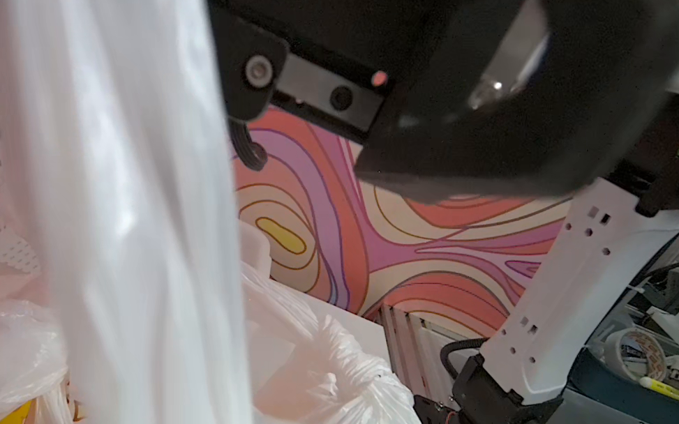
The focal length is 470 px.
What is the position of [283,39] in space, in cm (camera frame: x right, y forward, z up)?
(-1.3, 10.5, 3.4)

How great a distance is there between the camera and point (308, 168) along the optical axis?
735 millimetres

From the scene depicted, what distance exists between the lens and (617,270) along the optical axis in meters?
0.42

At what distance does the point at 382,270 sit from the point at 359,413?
55.5 cm

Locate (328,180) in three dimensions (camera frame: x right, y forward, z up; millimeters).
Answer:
(-24, 742, 43)

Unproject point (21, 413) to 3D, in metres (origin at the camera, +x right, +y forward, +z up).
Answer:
(-0.172, 0.213, -0.101)

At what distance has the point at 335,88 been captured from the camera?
0.370ft

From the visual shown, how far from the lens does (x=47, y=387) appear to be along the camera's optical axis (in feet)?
0.73

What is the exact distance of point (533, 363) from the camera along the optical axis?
1.528ft

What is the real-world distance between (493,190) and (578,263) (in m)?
0.39

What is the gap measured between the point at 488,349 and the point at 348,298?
35.4 centimetres

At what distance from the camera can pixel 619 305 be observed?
1.446ft

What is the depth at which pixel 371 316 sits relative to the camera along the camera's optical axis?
0.84 metres

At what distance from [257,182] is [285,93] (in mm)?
640

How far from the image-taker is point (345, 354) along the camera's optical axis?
0.29 metres

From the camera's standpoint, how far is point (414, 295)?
2.710 feet
